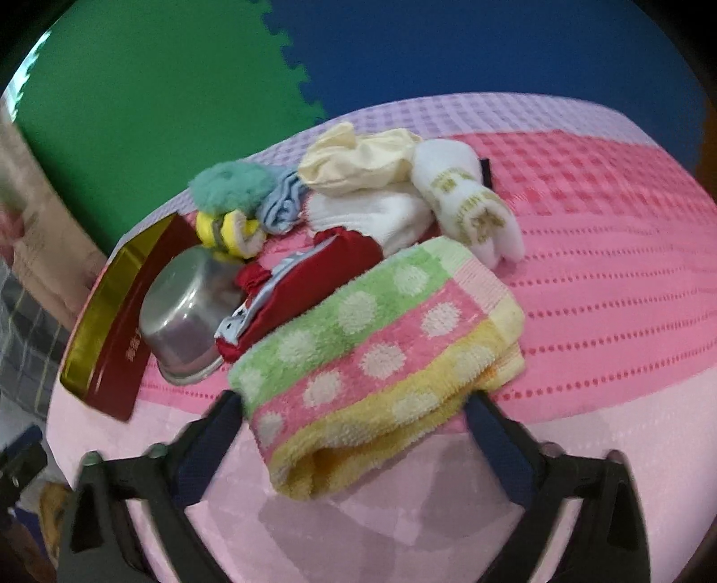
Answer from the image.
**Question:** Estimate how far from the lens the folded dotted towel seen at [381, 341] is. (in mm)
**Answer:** 107

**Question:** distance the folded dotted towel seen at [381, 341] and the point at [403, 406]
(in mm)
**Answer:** 27

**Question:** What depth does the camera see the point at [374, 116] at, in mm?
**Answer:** 330

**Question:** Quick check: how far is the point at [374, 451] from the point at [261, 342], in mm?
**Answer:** 67

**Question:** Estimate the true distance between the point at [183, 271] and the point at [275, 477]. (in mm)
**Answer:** 176

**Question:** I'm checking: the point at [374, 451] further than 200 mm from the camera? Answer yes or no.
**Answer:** no

